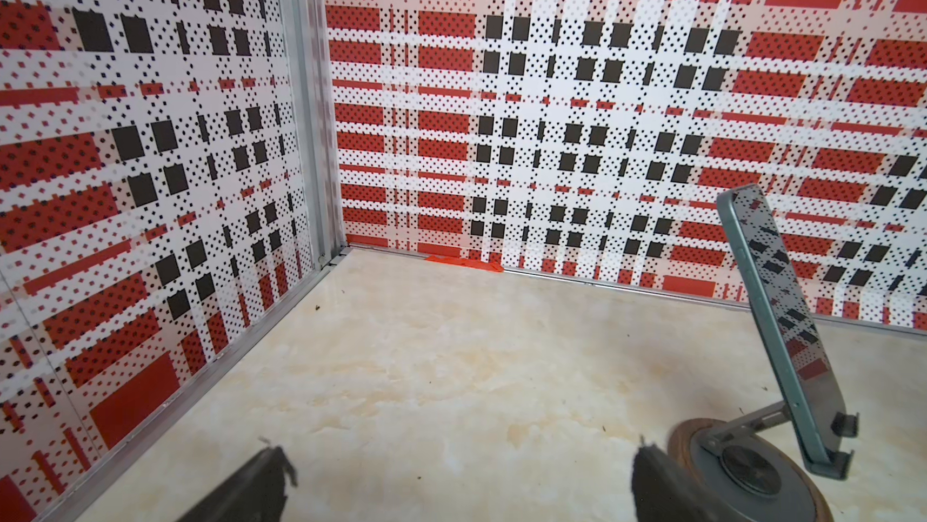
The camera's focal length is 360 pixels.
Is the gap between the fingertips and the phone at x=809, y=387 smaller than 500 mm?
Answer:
yes
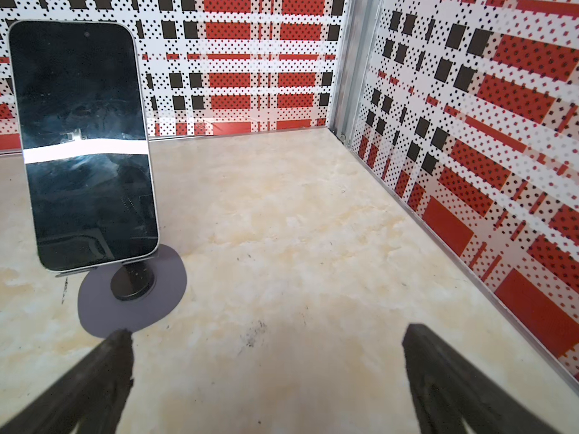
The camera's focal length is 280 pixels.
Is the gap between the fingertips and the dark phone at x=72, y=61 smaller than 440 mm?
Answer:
yes
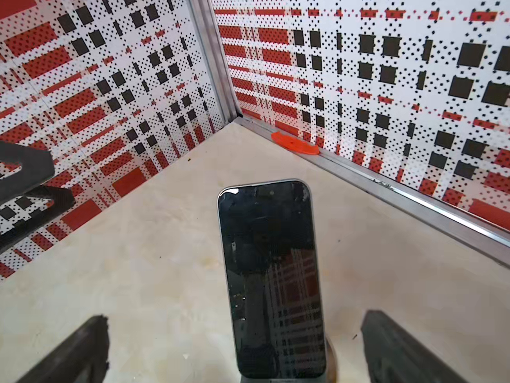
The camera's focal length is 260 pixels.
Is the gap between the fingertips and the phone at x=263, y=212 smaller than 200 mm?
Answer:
yes
